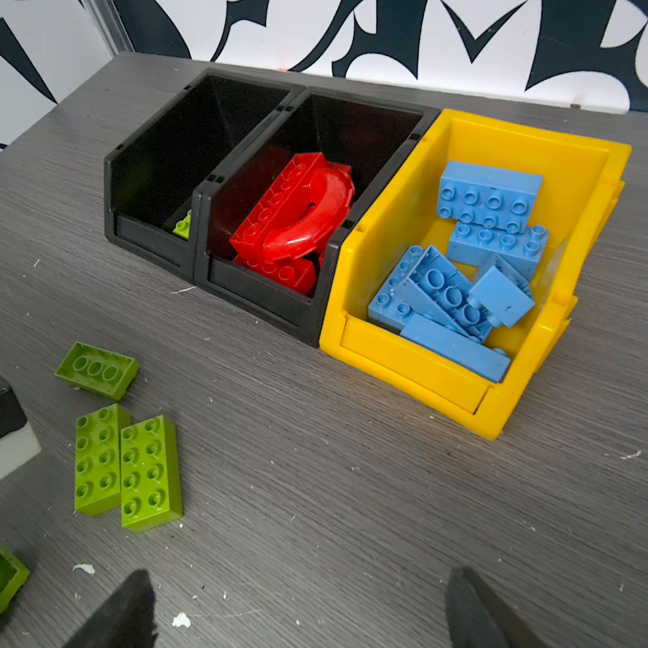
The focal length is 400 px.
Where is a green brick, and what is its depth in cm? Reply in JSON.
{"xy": [151, 483], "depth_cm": 25.7}
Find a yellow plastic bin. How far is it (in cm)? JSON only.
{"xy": [580, 166], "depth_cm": 25.4}
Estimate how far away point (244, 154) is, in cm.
30.8
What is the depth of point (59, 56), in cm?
64.7
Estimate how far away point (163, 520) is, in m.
0.256
